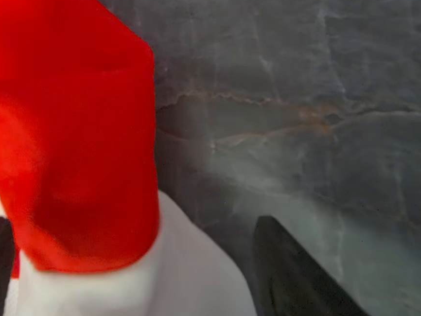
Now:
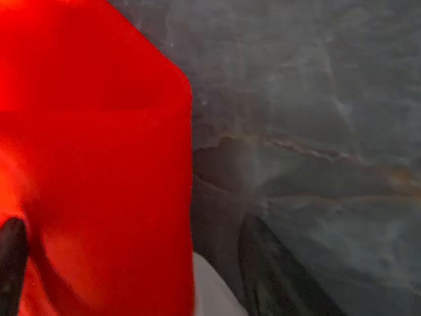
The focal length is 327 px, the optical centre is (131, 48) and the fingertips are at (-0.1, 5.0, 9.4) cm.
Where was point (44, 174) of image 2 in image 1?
[38, 126]
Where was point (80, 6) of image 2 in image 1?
out of view
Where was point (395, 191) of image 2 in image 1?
[302, 122]
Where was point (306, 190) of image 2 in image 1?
[241, 130]
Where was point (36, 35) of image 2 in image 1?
[21, 17]
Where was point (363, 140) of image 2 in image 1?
[281, 86]
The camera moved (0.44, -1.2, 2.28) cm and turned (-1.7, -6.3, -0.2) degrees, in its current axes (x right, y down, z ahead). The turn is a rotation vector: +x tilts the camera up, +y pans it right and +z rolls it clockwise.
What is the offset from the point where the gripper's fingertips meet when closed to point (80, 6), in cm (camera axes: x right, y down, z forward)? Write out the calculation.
In image 1: out of view, so can't triangulate
Depth by eye ≈ 10.6 cm
Right of the camera = (x - centre x) × depth / focal length = (80 - 131) × 10.6 / 327 = -1.7 cm
Down from the camera = (y - centre y) × depth / focal length = (6 - 48) × 10.6 / 327 = -1.4 cm
From the fingertips = (right, down, depth) - fingertips = (-1.7, -1.4, 10.6) - (-0.1, 5.0, 9.4) = (-1.6, -6.4, 1.2) cm
Between the fingers? no
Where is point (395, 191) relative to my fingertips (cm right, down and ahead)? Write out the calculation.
In image 1: (302, 122)
Lens distortion: small
Corrected for the turn = (302, 122) rotated by (1.7, 6.3, 0.2) degrees = (349, 117)
Shift in y = 117 - 191 = -74 px
Pixels from centre = 117 - 48 = 69 px
Depth = (focal length × move down - pixels from centre × move ahead) / shift = (327 × (-1.2) - 69 × 2.28) / (-74) = (-392.4 - 157.32) / (-74) = -549.72 / (-74) = 7.4 cm
Right of the camera ≈ 6.0 cm
Down from the camera ≈ 3.0 cm
From the fingertips = (right, down, depth) - fingertips = (6.0, 3.0, 7.4) - (-0.1, 5.0, 9.4) = (6.1, -2.0, -2.0) cm
Between the fingers? no
